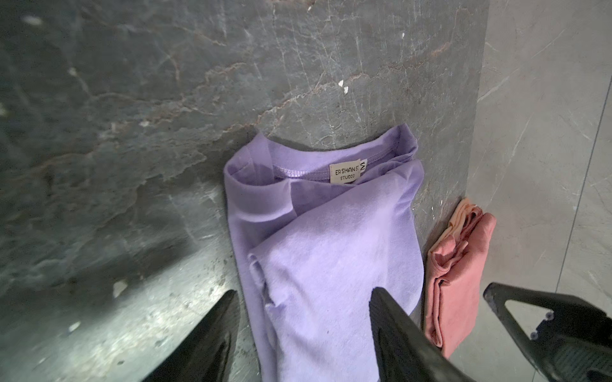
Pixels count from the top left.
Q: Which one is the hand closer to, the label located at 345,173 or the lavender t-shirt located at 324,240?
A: The lavender t-shirt.
